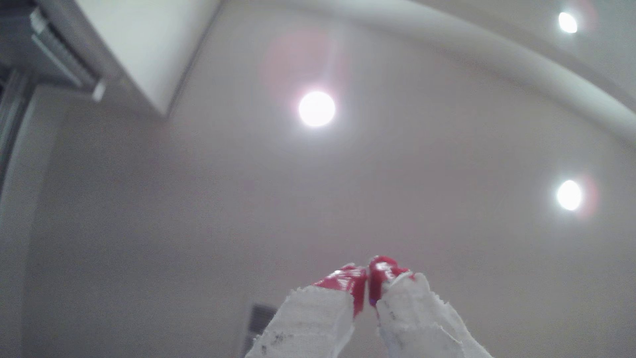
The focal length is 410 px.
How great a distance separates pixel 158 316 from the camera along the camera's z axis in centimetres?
110.0

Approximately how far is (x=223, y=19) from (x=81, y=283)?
3.340ft

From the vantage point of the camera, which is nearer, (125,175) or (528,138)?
(125,175)

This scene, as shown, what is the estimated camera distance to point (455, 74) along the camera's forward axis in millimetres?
1322

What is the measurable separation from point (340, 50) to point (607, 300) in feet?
4.864

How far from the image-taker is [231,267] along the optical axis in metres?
1.149

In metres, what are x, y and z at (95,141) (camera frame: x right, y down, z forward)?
(-0.795, -0.154, 1.137)

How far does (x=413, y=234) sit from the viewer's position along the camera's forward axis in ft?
4.035

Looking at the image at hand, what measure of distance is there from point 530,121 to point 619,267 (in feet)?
2.624

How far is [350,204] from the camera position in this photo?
4.000 ft

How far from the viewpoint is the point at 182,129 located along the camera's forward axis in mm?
1181

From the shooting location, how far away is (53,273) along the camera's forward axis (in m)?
1.060

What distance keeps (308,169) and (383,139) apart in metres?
0.253

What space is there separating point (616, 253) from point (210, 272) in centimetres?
160.3

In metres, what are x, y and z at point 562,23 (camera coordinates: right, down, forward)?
(0.896, -0.648, 1.230)

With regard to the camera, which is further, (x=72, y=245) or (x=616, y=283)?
(x=616, y=283)

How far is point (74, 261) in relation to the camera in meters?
1.080

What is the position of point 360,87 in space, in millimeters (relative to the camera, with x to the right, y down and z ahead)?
(83, -319, 1270)

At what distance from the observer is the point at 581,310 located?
1.268 m

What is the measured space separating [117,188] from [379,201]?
829mm
